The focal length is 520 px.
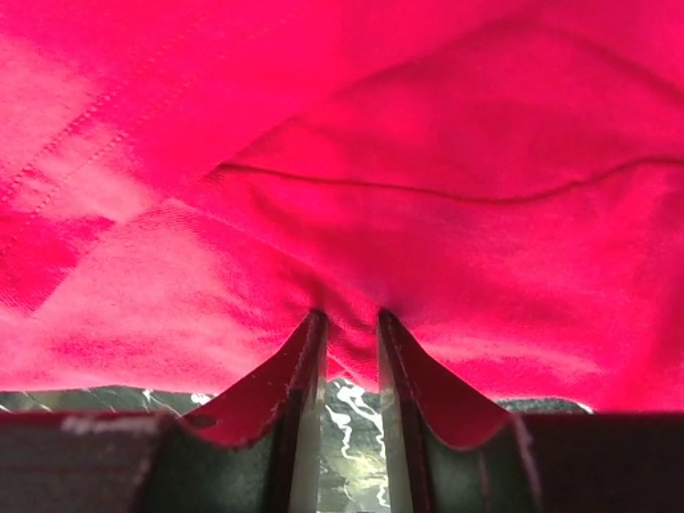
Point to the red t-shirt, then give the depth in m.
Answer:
(391, 104), 0.099 m

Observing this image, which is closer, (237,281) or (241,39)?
(241,39)

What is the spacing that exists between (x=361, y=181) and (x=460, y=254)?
29 millimetres

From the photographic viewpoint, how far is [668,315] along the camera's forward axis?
4.77 inches

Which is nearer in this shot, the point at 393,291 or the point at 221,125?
the point at 221,125

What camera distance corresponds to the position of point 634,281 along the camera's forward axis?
119 mm

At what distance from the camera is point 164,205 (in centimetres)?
12.1

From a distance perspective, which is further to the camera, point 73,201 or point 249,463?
point 73,201

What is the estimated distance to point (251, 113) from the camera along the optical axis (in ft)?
0.331

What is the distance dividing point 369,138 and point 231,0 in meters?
0.036

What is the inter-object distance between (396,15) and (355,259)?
5.7 centimetres

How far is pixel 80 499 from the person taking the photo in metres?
0.031

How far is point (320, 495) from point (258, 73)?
221 mm

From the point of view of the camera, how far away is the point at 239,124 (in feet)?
0.338

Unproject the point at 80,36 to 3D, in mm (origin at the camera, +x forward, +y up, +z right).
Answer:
(92, 39, -46)

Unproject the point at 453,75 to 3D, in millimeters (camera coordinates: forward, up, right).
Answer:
(94, 33, 20)

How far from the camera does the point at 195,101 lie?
9.9 cm

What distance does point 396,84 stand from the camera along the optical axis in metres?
0.097
